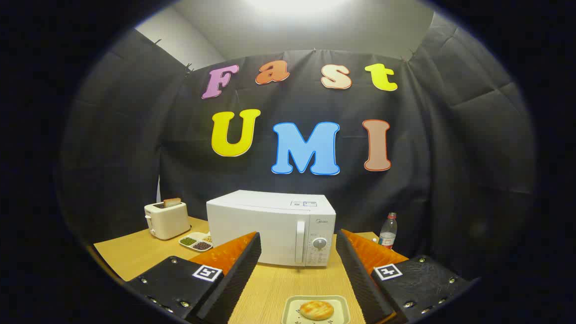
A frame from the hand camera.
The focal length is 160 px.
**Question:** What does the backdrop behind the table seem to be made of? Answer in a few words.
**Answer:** Black fabric.

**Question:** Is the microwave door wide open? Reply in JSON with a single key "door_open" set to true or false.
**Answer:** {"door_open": false}

**Question:** Distance between the white box-shaped microwave at column 272, row 227 and the cream toaster at column 168, row 220 please
**Answer:** 49.5 cm.

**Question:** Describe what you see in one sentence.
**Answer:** A gripper with two black and orange fingers reaches over a light wooden table holding a white microwave, a toaster, a bottle and a tray of food, with colourful letters on a black curtain behind.

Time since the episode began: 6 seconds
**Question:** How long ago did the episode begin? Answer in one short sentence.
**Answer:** The episode began 6 seconds ago.

